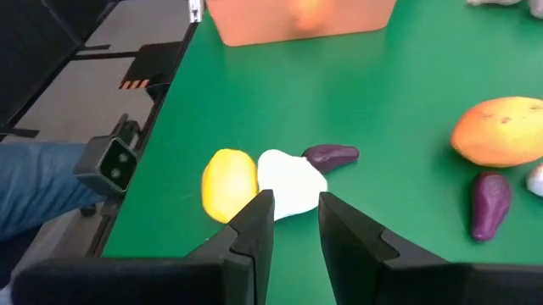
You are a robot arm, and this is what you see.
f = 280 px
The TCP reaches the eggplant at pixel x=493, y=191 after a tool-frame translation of 160 mm to the right, 45 mm down and 91 mm forward.
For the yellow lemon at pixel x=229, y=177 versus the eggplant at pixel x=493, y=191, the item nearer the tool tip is the yellow lemon.
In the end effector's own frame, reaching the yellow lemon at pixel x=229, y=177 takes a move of 44 mm to the left, 38 mm down and 101 mm forward.
